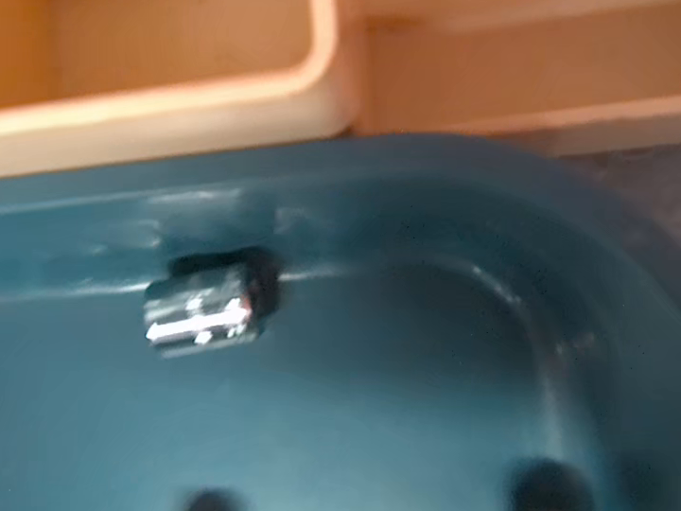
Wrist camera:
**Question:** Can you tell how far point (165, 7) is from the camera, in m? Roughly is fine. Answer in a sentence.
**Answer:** Seen from the camera, point (165, 7) lies at a depth of 0.16 metres.

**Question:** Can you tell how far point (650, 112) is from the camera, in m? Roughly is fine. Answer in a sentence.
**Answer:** Seen from the camera, point (650, 112) lies at a depth of 0.11 metres.

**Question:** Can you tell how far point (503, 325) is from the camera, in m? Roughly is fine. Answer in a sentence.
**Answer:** Seen from the camera, point (503, 325) lies at a depth of 0.15 metres.

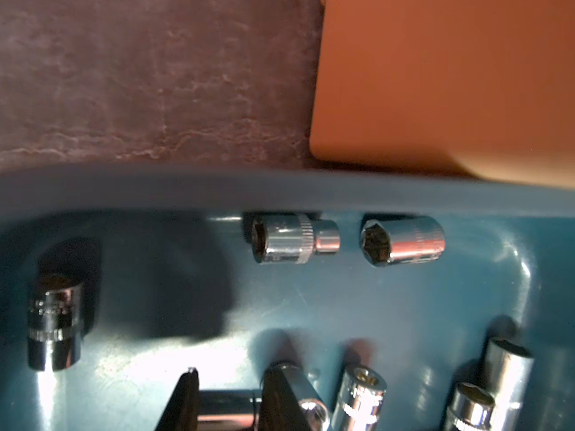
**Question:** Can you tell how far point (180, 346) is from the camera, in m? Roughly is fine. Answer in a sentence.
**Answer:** Seen from the camera, point (180, 346) lies at a depth of 0.11 metres.

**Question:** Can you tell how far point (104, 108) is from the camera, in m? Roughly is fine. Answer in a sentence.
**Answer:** Seen from the camera, point (104, 108) lies at a depth of 0.09 metres.

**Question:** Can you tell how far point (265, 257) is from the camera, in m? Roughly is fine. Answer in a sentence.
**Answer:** Seen from the camera, point (265, 257) lies at a depth of 0.10 metres.

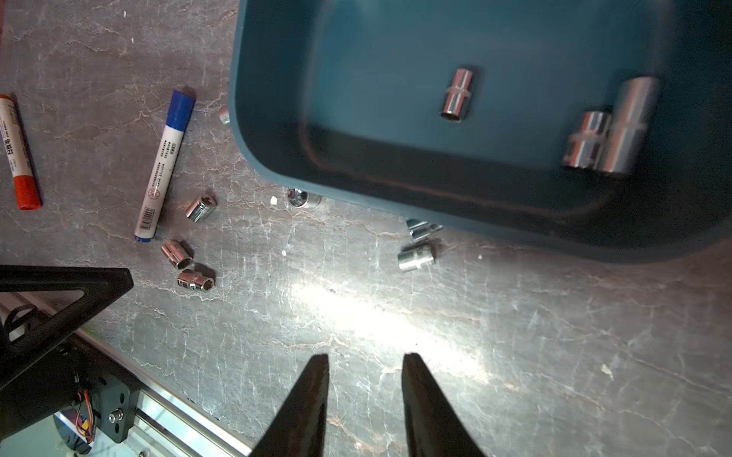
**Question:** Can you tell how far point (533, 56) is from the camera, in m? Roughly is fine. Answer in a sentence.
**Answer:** Seen from the camera, point (533, 56) lies at a depth of 0.16 metres.

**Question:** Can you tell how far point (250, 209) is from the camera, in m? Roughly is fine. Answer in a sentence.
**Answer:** Seen from the camera, point (250, 209) lies at a depth of 0.23 metres.

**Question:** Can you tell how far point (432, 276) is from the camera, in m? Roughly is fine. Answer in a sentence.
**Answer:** Seen from the camera, point (432, 276) lies at a depth of 0.19 metres.

